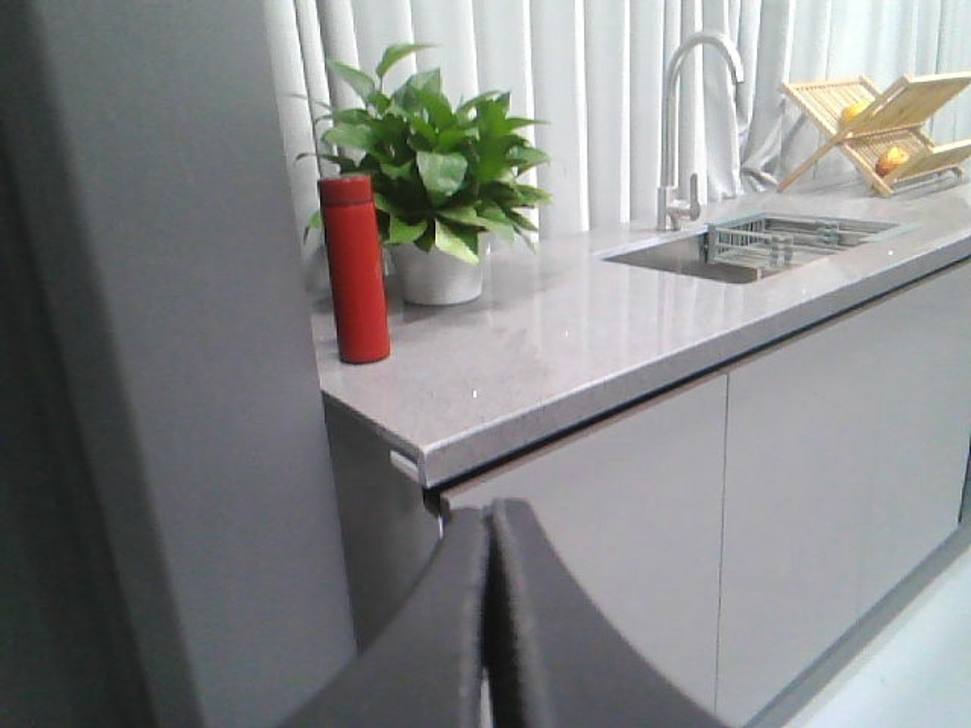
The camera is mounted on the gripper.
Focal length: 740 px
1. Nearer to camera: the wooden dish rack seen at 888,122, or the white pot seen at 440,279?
It's the white pot.
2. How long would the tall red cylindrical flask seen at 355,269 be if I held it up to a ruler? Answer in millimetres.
Best guess, 236 millimetres.
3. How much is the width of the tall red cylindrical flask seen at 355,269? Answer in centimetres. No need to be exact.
Close to 6 centimetres.
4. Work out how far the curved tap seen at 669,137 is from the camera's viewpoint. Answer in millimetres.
It's about 1742 millimetres away.
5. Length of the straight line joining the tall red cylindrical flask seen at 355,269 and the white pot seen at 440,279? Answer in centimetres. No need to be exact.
Just about 27 centimetres.
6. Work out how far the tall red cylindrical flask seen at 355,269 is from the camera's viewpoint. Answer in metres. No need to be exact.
Looks like 0.91 metres.
